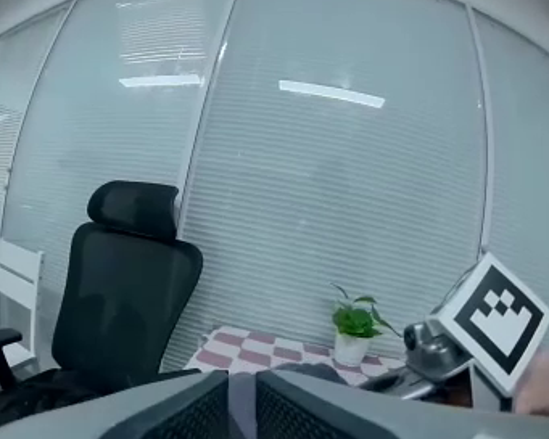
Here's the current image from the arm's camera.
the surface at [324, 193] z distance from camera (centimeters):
82.0
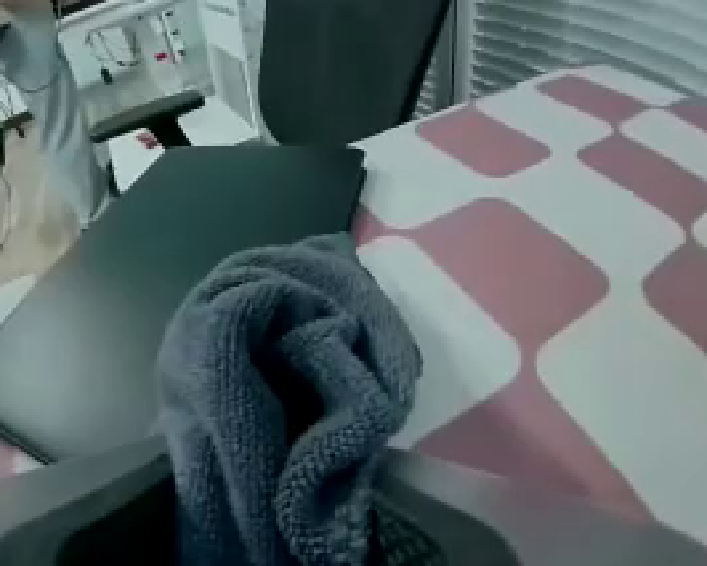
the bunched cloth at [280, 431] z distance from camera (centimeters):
8.1
